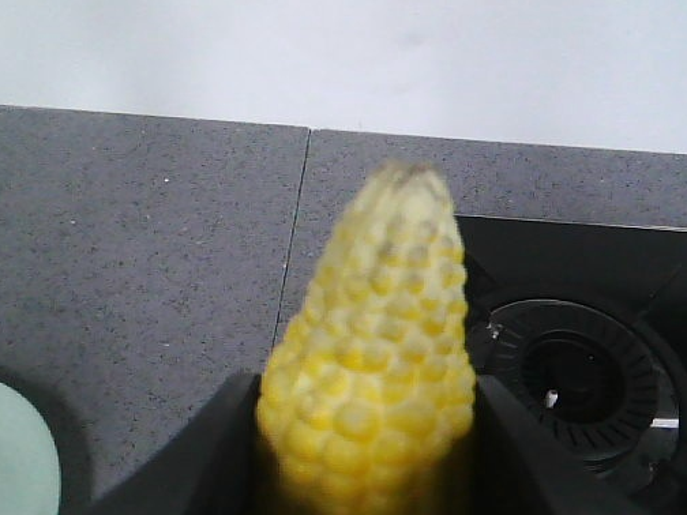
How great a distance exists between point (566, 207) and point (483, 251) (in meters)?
0.10

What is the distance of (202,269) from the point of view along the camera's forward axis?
1.797 ft

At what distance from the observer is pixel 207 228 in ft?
1.89

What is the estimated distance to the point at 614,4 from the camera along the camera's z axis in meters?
0.53

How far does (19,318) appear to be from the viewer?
0.52 meters

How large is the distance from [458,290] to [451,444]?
0.075 ft

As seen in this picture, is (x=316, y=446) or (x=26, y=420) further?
(x=26, y=420)

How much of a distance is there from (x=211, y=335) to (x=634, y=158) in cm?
43.0

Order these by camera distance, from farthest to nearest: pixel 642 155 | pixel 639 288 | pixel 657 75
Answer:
pixel 642 155 > pixel 657 75 > pixel 639 288

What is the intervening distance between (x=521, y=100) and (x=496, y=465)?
0.57 metres

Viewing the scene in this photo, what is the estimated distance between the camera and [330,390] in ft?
0.32

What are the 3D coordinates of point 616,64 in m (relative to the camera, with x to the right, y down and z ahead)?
(0.236, -0.167, 0.577)

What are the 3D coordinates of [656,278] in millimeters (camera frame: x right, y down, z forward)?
(254, 17, 542)

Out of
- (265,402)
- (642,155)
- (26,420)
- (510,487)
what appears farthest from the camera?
(642,155)

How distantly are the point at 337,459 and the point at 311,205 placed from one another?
0.51 m

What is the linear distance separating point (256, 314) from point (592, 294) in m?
0.26

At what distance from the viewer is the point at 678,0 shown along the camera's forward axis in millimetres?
528

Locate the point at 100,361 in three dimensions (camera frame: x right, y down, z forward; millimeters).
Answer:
(-174, 75, 492)

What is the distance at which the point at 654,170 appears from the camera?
633 millimetres

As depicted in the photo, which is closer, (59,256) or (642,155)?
(59,256)

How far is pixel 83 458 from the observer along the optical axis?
17.57 inches

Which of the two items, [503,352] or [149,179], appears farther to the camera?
[149,179]

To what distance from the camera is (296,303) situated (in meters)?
0.53
